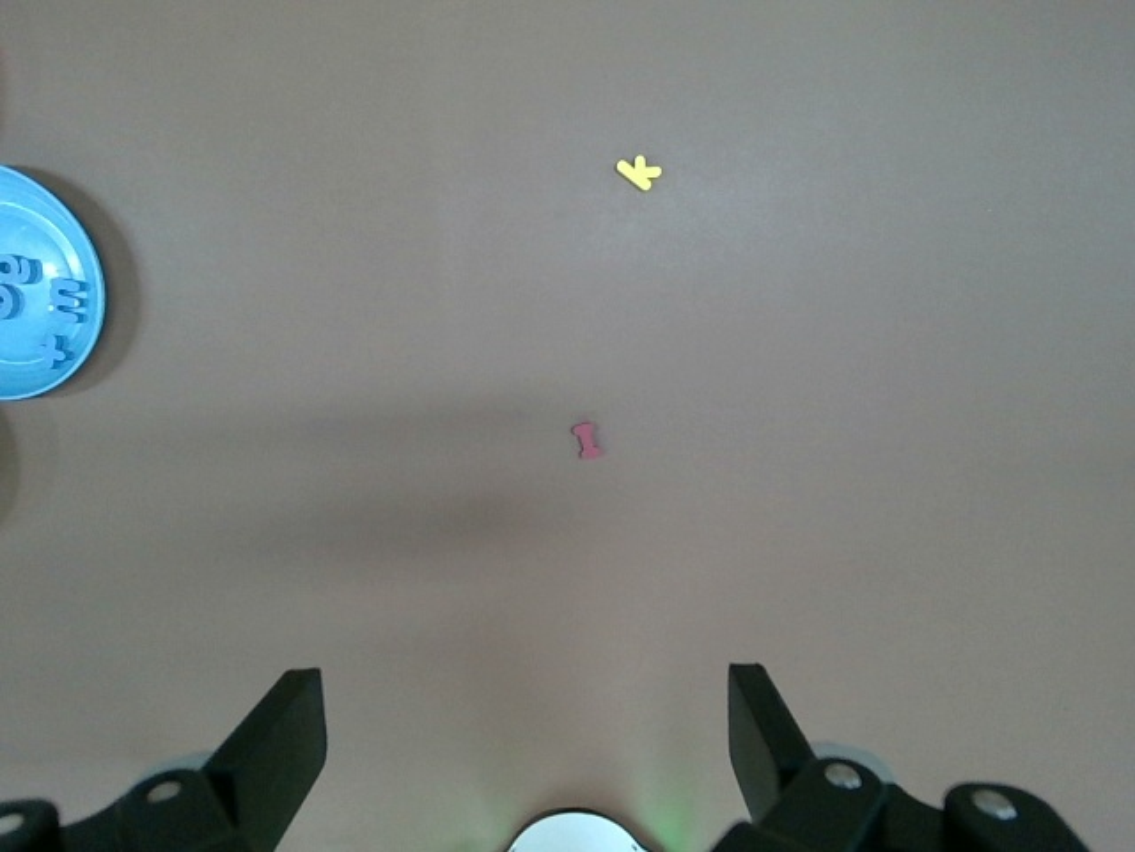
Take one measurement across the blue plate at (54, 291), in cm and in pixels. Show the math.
Physical span ≈ 16.0 cm
Edge pixels: (52, 196), (52, 387)
Apparent span = 387 − 196 = 191 px
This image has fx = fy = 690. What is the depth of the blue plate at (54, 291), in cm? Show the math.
Distance from the camera = focal length × physical span / apparent span = 690 × 16.0 / 191 = 57.8 cm
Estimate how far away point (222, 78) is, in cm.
56.5
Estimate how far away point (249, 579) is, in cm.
65.3
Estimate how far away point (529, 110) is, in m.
0.570
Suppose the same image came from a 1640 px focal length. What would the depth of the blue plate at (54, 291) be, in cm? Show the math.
Distance from the camera = focal length × physical span / apparent span = 1640 × 16.0 / 191 = 137.4 cm
